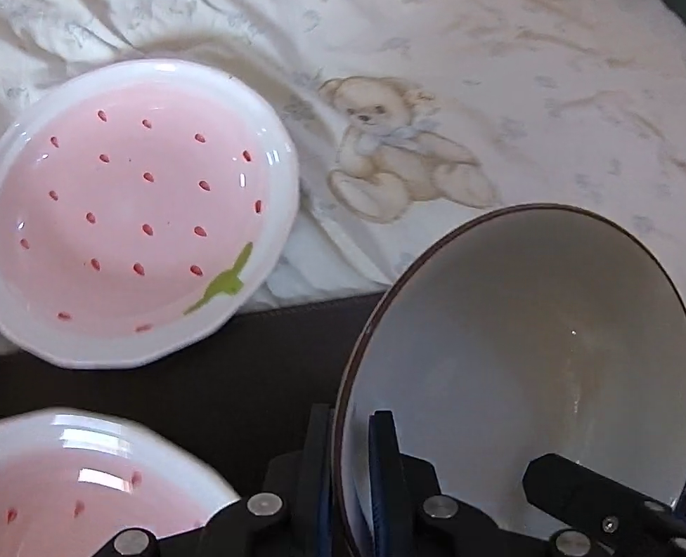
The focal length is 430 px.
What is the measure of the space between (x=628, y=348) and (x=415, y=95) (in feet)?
0.786

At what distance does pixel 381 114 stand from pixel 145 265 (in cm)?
18.3

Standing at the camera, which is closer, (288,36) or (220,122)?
(220,122)

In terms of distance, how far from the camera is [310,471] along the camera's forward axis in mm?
86

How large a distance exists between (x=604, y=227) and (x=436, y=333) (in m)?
0.062

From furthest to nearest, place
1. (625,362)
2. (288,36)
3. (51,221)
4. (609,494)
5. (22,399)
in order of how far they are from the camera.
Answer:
(288,36)
(51,221)
(22,399)
(625,362)
(609,494)

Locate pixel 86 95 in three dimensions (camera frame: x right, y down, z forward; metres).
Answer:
(-0.169, -0.125, 0.233)

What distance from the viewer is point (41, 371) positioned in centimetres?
18.4

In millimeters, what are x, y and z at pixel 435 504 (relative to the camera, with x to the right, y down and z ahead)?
(18, 43, 74)

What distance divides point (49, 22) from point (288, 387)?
361mm

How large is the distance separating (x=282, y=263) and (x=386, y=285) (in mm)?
60

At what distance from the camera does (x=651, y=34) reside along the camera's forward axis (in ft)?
1.690

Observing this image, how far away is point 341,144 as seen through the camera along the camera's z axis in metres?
0.274

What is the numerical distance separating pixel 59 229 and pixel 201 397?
5.24 inches

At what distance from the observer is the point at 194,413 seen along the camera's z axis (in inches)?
7.78

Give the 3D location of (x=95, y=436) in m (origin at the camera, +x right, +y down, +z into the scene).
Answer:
(-0.108, 0.066, 0.157)

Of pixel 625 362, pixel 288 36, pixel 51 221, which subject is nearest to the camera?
pixel 625 362

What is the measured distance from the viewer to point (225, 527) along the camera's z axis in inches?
2.65

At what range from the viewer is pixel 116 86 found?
0.789ft

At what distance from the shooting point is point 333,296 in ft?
0.782

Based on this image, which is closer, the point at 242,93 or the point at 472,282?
the point at 472,282

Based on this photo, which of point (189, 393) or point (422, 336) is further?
point (189, 393)

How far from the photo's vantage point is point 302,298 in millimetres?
235
